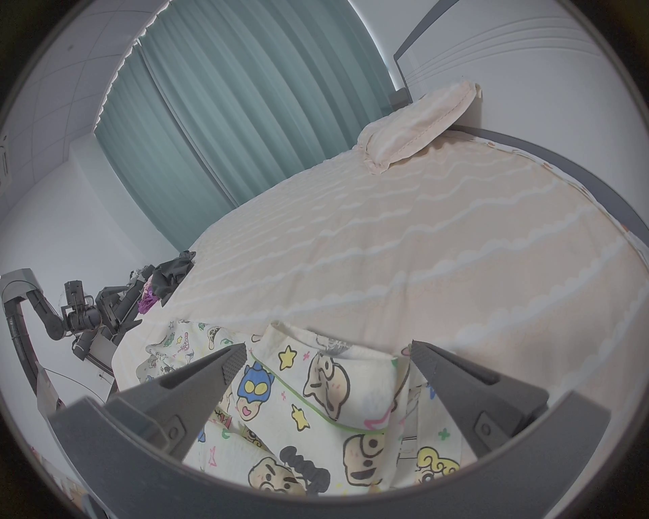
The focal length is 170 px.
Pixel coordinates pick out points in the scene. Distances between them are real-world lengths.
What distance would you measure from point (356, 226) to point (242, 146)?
1.543 metres

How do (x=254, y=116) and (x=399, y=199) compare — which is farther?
(x=254, y=116)

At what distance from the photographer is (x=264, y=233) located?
0.518 metres

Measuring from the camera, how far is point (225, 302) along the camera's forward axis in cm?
32.7

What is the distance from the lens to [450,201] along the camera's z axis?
9.06 inches

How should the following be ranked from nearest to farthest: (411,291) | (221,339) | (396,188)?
(411,291), (221,339), (396,188)

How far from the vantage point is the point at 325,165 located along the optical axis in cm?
90.1

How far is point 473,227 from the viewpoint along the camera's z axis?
17.4 cm

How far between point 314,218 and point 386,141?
331mm

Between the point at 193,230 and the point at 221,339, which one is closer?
the point at 221,339

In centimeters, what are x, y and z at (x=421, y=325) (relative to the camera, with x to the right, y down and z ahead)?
(8.7, 5.8, 13.9)

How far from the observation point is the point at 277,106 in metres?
1.050

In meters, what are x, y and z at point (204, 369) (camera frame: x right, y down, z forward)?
(-0.047, 0.043, 0.053)

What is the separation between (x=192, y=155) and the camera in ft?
4.224

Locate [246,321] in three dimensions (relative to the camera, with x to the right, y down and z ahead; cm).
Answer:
(-12.0, 9.6, 25.0)

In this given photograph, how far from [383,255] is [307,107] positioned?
4.698 feet

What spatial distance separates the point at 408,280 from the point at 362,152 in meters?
0.741

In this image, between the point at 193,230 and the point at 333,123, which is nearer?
the point at 333,123

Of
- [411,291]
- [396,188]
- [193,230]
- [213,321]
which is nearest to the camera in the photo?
[411,291]

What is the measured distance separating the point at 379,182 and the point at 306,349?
15.62 inches

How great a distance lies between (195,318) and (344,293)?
368 mm

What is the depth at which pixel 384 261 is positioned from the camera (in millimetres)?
214

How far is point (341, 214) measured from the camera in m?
0.357
